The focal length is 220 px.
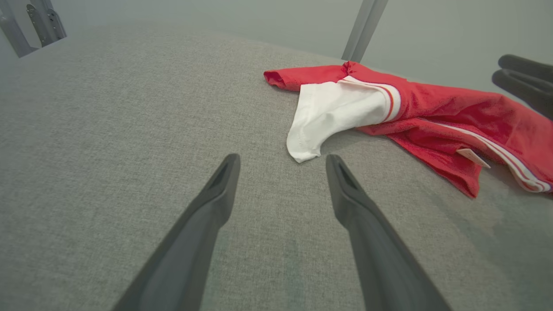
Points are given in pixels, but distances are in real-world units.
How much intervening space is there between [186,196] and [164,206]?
15mm

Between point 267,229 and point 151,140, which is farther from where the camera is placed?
point 151,140

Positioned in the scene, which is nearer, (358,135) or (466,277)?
(466,277)

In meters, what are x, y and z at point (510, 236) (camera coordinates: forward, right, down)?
(0.181, 0.207, 0.072)

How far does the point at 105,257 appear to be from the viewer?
12.6 cm

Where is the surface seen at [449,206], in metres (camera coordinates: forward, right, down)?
(0.188, 0.154, 0.046)

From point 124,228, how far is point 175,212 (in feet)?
0.104

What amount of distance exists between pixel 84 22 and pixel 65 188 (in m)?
0.862

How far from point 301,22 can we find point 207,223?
2.318 feet

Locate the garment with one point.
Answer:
(434, 111)

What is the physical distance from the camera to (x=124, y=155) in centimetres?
16.7

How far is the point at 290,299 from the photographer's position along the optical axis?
5.18 inches

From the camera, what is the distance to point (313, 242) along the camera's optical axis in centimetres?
15.2

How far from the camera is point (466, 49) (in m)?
0.646

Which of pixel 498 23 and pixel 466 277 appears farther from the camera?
pixel 498 23

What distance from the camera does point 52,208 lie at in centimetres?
13.5

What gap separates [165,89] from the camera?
22.6 centimetres

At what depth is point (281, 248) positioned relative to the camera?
0.146m
